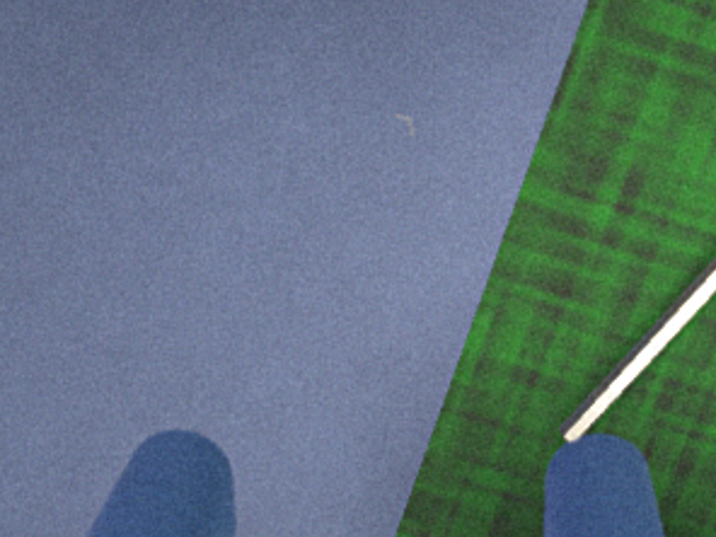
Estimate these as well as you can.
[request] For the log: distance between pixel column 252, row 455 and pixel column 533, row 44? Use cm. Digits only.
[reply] 7.6
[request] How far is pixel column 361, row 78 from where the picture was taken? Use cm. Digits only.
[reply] 15.2
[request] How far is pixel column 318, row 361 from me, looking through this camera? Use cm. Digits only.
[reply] 16.9
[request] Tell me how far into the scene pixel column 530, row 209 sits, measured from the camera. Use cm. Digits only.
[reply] 15.6
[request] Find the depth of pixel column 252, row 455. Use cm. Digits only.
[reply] 17.6
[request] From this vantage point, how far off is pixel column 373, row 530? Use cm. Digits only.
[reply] 17.8
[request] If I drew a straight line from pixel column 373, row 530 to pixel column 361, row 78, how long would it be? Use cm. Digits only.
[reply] 7.2
